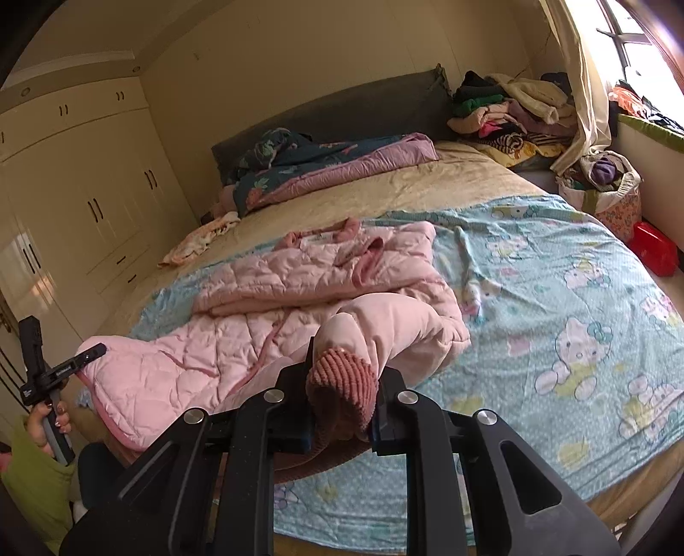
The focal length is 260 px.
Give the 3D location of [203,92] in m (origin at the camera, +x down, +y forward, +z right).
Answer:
(-1.924, 1.902, -1.404)

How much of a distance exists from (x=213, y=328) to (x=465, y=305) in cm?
44.1

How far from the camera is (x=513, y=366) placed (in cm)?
23.2

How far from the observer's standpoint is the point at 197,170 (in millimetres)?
2399

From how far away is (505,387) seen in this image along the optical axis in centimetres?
22.0

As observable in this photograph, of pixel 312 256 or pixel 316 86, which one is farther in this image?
pixel 316 86

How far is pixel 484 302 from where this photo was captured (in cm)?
32.7

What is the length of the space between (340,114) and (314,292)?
191.1cm

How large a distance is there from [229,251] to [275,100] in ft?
5.96

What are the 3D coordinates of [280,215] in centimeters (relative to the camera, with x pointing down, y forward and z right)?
(-30.1, 117.1, -27.5)

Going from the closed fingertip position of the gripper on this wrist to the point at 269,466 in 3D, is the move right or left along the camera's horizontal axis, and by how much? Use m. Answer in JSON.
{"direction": "left", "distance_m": 0.019}

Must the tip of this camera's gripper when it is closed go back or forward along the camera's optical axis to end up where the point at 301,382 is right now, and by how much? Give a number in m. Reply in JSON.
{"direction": "back", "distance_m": 0.044}

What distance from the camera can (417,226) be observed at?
0.49 m

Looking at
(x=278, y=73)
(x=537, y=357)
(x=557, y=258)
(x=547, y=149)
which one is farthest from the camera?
(x=278, y=73)

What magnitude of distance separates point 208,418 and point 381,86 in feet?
7.47

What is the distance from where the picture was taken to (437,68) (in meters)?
1.46

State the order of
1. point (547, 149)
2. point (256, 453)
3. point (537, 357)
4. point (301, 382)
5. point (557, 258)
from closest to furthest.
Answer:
point (256, 453) → point (301, 382) → point (537, 357) → point (557, 258) → point (547, 149)

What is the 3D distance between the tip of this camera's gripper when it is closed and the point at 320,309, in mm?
282

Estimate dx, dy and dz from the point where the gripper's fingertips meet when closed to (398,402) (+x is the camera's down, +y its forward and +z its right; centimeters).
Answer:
(0.1, -5.6, 1.7)

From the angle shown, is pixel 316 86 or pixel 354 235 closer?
pixel 354 235

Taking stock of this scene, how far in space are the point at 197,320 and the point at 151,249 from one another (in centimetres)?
228.0

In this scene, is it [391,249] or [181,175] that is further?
[181,175]

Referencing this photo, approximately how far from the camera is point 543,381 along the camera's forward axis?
20.1 centimetres

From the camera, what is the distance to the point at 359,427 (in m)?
0.07

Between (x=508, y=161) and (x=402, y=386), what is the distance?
1.65 metres

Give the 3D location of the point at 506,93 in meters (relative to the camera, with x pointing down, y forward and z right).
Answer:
(-1.222, 1.119, 1.085)

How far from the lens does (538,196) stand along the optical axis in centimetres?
54.2
